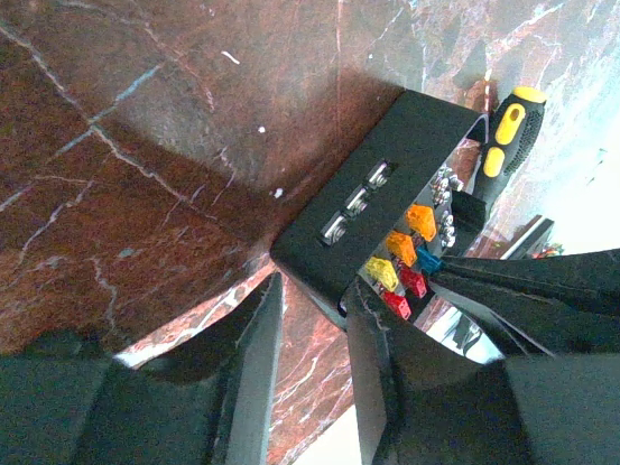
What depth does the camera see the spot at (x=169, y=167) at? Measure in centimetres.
10.9

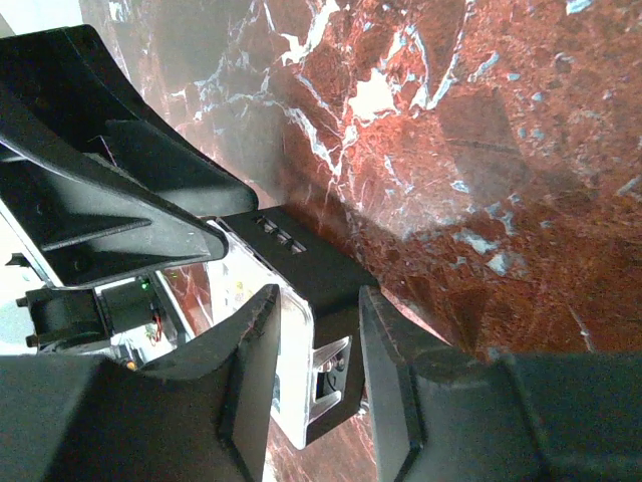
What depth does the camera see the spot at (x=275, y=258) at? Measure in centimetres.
16.3

